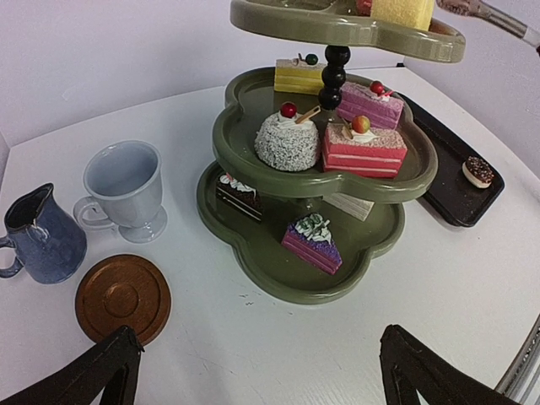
Need to align with the olive-green three-tier stand at (319, 21): what's my horizontal and vertical correction?
Answer:
Pointing the fingers straight at the olive-green three-tier stand at (319, 21) calls for a shift of 3 centimeters to the right and 12 centimeters up.
Does the dark-blue cup at (47, 240) lie closer than 61 centimeters to the tips of the claw? Return a boolean.
Answer:
true
The brown saucer at (124, 290) sideways from the fingers: how far?
Answer:
Seen from the wrist camera, the brown saucer at (124, 290) is offset from the fingertips by 15 centimeters to the left.
I need to center on the white cup at (122, 175). Shift left or right?
Answer:
The white cup at (122, 175) is positioned to the gripper's left.
